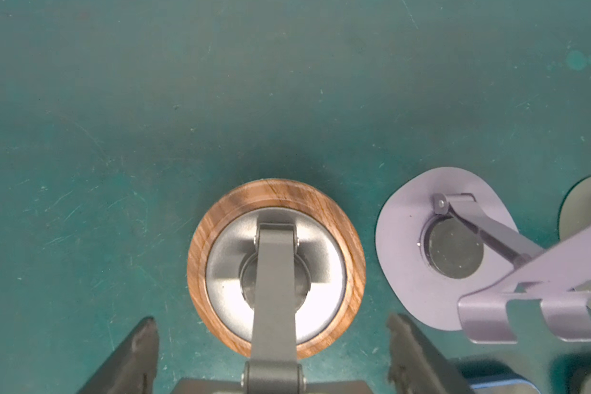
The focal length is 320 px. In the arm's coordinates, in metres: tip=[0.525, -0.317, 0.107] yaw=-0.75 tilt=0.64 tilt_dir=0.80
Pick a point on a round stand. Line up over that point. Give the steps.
Round stand: pixel (227, 272)
Spot straight below the gripper: (267, 344)
Gap right in the picture ≈ -0.019 m
Gap up in the picture ≈ 0.008 m
Picture right, in the arm's axes = (cos(yaw), sin(yaw)) = (cos(-0.75), sin(-0.75)) = (0.732, -0.682)
Picture up, in the arm's axes = (-sin(yaw), cos(yaw)) = (0.682, 0.732)
Move = gap right * picture right + gap up * picture up = -0.019 * (0.732, -0.682) + 0.008 * (0.682, 0.732) = (-0.008, 0.019) m
Goal = tip + move = (0.525, -0.317) + (-0.008, 0.019) = (0.517, -0.298) m
Length of the move = sqrt((-0.008)^2 + 0.019^2) = 0.021 m
Lined up before the move (within 0.02 m)? 0.021 >= 0.02, so no
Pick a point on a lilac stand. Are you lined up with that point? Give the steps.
Lilac stand: pixel (402, 227)
Spot straight below the gripper: (267, 344)
Gap right in the picture ≈ 0.082 m
Gap up in the picture ≈ 0.029 m
Picture right, in the arm's axes = (cos(yaw), sin(yaw)) = (cos(-0.75), sin(-0.75)) = (0.732, -0.682)
Picture up, in the arm's axes = (-sin(yaw), cos(yaw)) = (0.682, 0.732)
Move = gap right * picture right + gap up * picture up = 0.082 * (0.732, -0.682) + 0.029 * (0.682, 0.732) = (0.080, -0.035) m
Goal = tip + move = (0.525, -0.317) + (0.080, -0.035) = (0.605, -0.352) m
Length of the move = sqrt(0.080^2 + (-0.035)^2) = 0.087 m
Lined up (within 0.02 m)? 0.087 >= 0.02, so no
